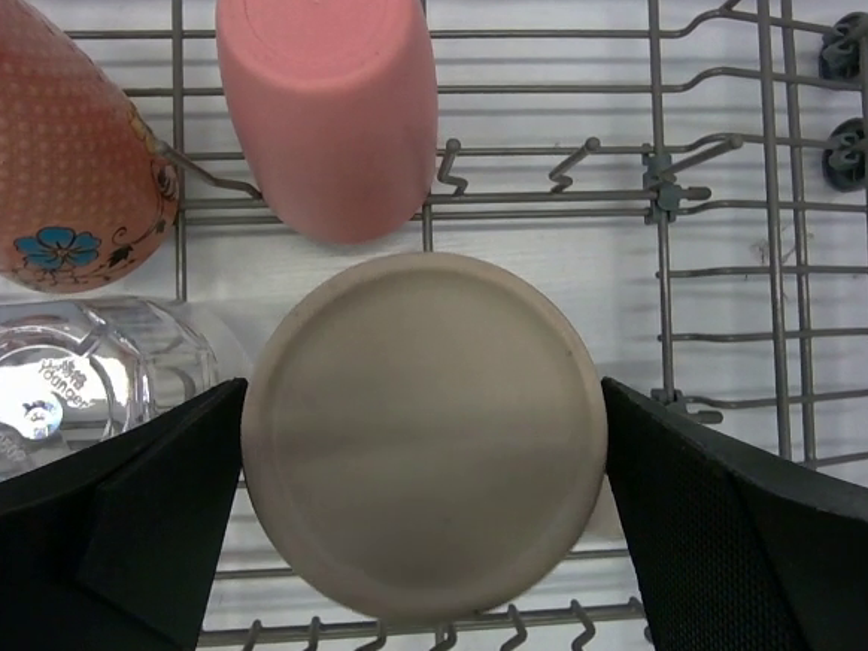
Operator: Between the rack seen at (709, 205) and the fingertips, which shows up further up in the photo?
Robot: the rack seen at (709, 205)
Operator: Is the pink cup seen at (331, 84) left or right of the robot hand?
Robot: left
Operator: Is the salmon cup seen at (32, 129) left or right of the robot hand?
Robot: left
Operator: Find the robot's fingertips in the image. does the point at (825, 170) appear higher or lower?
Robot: higher
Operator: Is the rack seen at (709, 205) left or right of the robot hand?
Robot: right
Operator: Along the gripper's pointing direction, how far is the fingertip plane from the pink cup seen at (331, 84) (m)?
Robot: 0.057 metres
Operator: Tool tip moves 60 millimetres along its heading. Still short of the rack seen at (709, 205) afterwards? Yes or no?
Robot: yes
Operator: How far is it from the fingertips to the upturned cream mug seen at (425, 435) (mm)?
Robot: 30 millimetres
